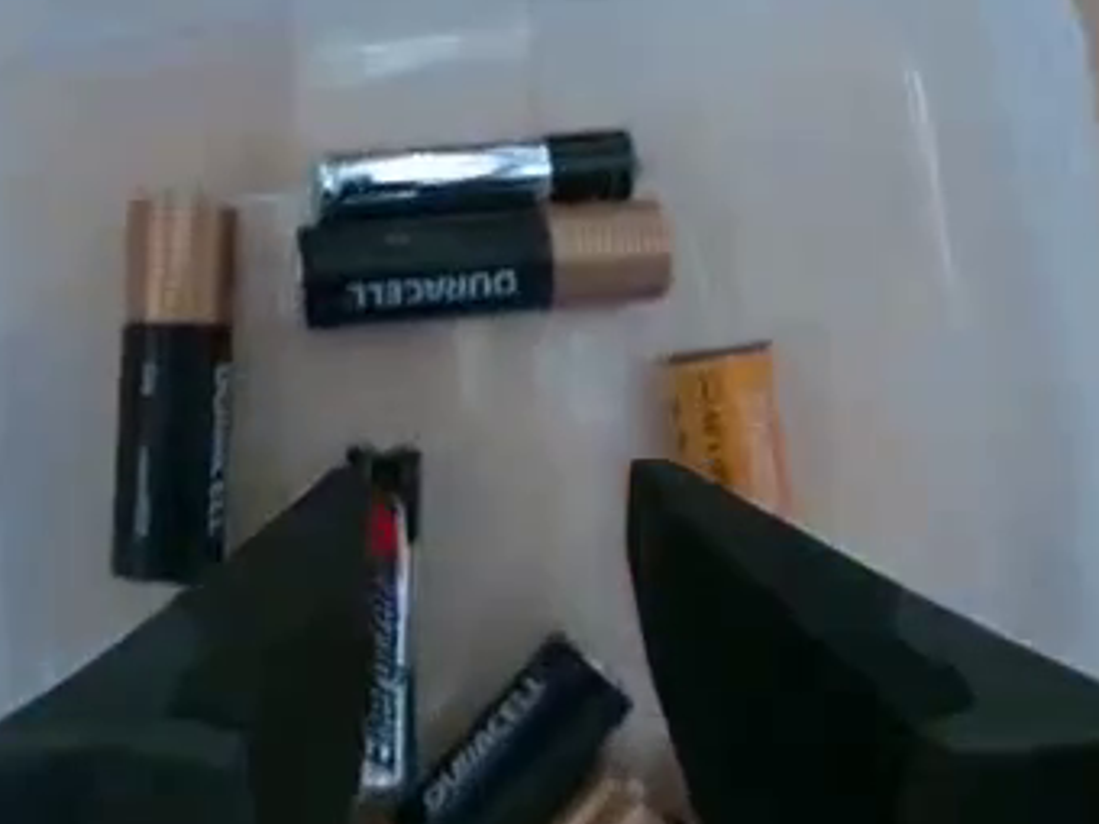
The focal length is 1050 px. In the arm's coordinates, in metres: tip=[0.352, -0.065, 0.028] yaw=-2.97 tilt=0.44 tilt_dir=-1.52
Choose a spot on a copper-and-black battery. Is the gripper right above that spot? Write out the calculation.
Copper-and-black battery: at (163, 541)
Where the gripper would land: (485, 506)
Error right in the image ≈ -0.038 m
Error up in the image ≈ -0.003 m
Image right, in the arm's axes = (cos(yaw), sin(yaw)) = (cos(-2.97), sin(-2.97)) = (-0.985, -0.171)
Image up, in the arm's axes = (-sin(yaw), cos(yaw)) = (0.171, -0.985)
Move = error right × image right + error up × image up = -0.038 × (-0.985, -0.171) + (-0.003) × (0.171, -0.985) = (0.037, 0.009) m
Target = tip + move = (0.352, -0.065) + (0.037, 0.009) = (0.389, -0.056) m
Length of the move = √(0.037² + 0.009²) = 0.038 m
Lined up (within 0.02 m)? 0.038 ≥ 0.02, so no
